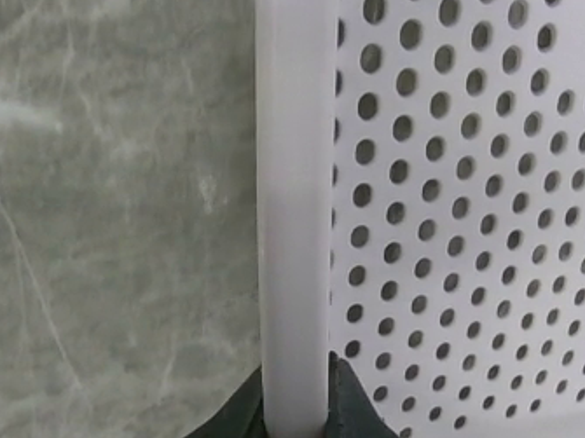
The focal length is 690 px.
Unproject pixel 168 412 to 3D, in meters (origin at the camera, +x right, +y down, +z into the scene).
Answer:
(-0.035, 0.055, 0.192)

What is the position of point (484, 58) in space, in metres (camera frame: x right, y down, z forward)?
(0.051, -0.042, 0.183)

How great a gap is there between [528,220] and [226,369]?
0.100 metres

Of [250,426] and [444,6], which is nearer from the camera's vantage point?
[250,426]

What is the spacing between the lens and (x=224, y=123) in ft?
0.572

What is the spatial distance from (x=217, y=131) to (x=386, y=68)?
0.147 ft

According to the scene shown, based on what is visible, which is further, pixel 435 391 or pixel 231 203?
pixel 435 391

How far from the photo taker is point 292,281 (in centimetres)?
9.6

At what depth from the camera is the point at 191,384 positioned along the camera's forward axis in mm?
192

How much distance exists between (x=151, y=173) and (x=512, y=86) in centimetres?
9.9

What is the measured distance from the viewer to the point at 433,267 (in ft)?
0.651

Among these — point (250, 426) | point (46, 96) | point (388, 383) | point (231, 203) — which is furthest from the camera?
point (388, 383)

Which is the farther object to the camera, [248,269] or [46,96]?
[248,269]

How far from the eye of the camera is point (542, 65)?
19.0 cm

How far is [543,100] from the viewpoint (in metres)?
0.193

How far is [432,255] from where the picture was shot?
7.74 inches

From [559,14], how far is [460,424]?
13.2 cm

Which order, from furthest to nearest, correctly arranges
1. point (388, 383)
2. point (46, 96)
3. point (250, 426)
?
point (388, 383), point (46, 96), point (250, 426)

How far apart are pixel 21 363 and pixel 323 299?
106 mm

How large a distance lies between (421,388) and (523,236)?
0.186 feet

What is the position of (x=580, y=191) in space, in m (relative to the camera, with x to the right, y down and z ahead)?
(0.088, -0.009, 0.207)

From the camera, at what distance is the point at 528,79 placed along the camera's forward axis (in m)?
0.189

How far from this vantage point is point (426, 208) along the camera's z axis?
0.625 ft
